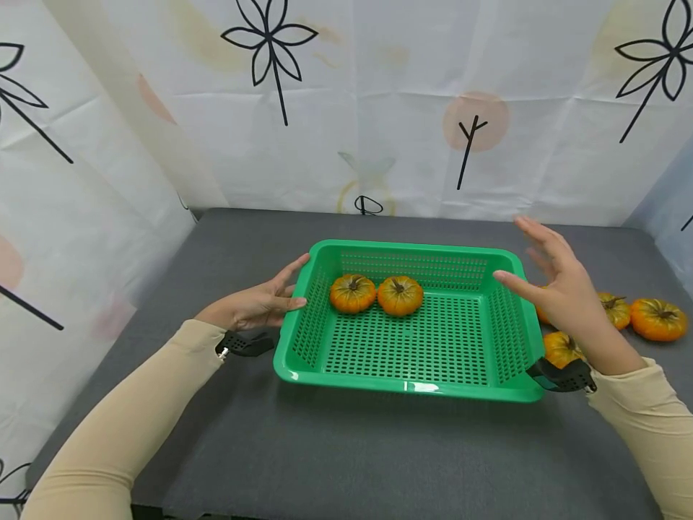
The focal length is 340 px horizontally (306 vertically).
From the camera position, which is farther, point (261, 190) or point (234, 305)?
point (261, 190)

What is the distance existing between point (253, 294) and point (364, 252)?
0.216 meters

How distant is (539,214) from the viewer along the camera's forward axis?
686mm

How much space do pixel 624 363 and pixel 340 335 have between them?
0.390 meters

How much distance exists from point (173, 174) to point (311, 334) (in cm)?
49.0

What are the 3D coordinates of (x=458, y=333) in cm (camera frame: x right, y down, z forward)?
(18.7, 13.7, 55.3)

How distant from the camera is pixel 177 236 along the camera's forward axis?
781 mm

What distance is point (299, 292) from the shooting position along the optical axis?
0.520 m

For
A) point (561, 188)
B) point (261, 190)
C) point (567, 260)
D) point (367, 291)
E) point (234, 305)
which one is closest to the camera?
point (567, 260)

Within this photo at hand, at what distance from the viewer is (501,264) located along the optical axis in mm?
536

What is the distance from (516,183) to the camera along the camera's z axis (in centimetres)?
65.0

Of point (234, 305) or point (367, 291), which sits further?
point (367, 291)

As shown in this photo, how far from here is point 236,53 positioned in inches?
20.71

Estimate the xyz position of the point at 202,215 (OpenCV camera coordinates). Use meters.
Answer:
(-0.337, -0.116, 0.840)

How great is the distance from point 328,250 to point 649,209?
71.4cm

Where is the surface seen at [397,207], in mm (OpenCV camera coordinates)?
(113, -131, 746)

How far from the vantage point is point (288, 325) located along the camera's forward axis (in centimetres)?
47.9

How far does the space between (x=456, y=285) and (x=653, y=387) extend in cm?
34.0

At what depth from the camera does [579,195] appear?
632mm

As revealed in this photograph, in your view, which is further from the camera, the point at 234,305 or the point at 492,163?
the point at 492,163

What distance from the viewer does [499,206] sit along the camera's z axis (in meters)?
0.695

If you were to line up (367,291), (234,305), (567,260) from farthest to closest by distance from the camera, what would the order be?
(367,291) > (234,305) > (567,260)

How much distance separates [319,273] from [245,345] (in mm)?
181
